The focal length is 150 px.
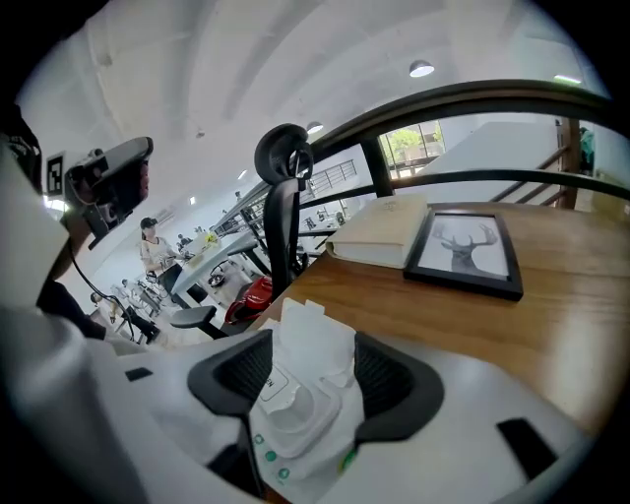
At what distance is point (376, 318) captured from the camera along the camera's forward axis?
0.164m

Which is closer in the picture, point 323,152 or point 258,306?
point 323,152

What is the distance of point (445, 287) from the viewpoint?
0.150 m

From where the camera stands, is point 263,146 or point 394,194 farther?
point 394,194

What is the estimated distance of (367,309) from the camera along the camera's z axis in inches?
7.07

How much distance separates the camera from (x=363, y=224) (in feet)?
0.917

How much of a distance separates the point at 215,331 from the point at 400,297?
0.599 metres

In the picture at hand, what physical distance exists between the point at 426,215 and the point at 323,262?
0.830ft

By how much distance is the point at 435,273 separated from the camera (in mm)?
161

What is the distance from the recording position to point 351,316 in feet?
0.593

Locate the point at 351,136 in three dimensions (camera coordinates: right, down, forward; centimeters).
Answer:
(11.4, -37.5, 38.8)

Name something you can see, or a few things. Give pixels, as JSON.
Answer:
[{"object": "wipe", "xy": [313, 340]}, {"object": "pack", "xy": [295, 418]}]

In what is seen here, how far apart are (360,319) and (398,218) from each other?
19.2 centimetres

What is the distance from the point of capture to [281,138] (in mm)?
317

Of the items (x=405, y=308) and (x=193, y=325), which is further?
(x=193, y=325)

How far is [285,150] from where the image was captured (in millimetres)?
358

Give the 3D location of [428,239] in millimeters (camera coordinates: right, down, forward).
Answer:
(192, -27, 217)

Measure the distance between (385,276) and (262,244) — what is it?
4.728 ft
